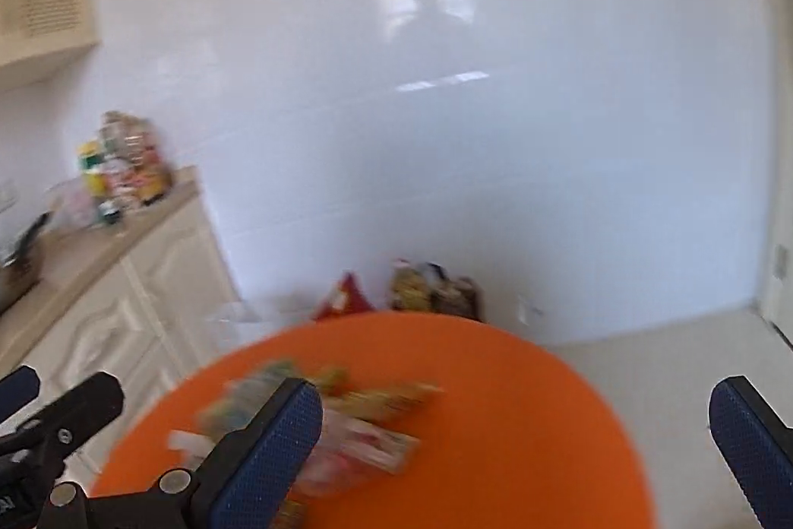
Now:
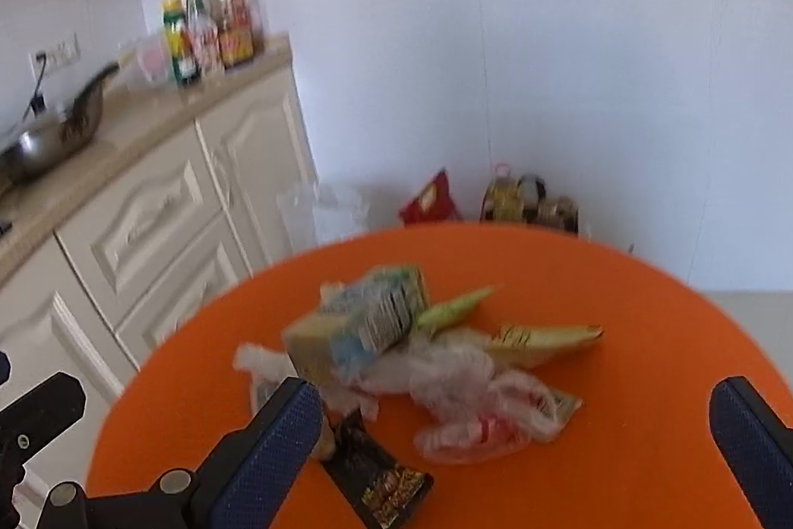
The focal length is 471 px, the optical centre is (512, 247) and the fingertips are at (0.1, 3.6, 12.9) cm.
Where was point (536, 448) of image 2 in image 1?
[389, 478]
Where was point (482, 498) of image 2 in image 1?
[350, 519]
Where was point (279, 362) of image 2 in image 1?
[203, 439]
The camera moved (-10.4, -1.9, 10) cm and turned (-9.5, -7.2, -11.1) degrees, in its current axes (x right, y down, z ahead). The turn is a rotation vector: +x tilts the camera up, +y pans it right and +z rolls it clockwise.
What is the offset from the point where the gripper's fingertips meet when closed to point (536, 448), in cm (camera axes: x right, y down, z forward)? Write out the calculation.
Same point in image 1: (389, 478)
Lens distortion: too large to triangulate
Estimated depth ≈ 29.5 cm
Right of the camera ≈ 1.7 cm
Down from the camera ≈ 13.4 cm
From the fingertips = (right, down, depth) - fingertips = (1.7, 13.4, 29.5) - (0.1, 3.6, 12.9) = (1.6, 9.8, 16.6) cm
Would closing now pinch that exact spot? no
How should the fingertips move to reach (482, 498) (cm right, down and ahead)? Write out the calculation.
Same point in image 1: (350, 519)
Lens distortion: too large to triangulate
Estimated depth ≈ 26.6 cm
Right of the camera ≈ -1.8 cm
Down from the camera ≈ 15.8 cm
From the fingertips = (right, down, depth) - fingertips = (-1.8, 15.8, 26.6) - (0.1, 3.6, 12.9) = (-1.9, 12.2, 13.7) cm
Would closing now pinch that exact spot? no
